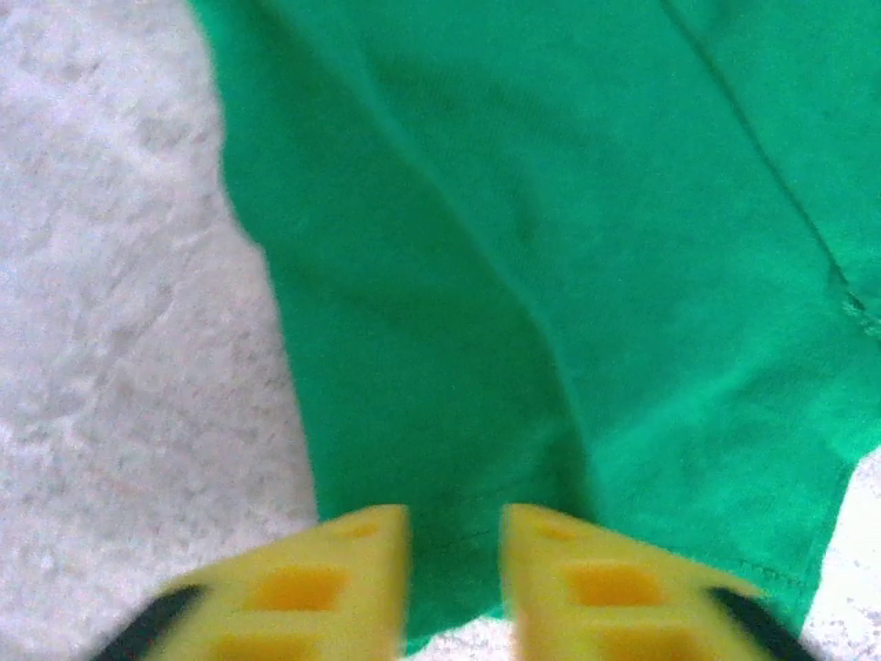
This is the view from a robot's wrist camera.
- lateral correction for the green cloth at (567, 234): Right
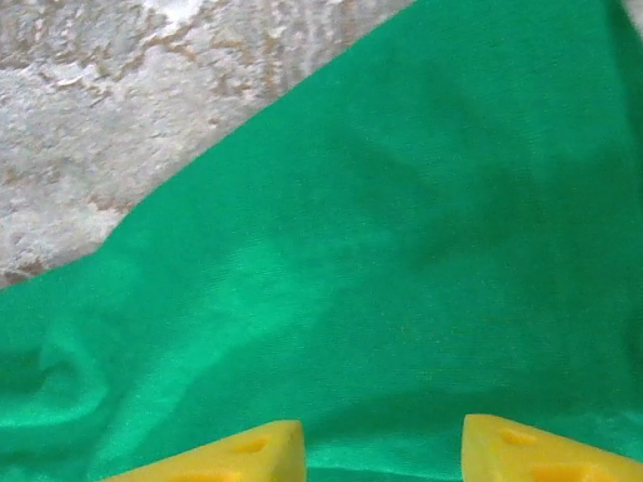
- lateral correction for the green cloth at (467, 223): Right
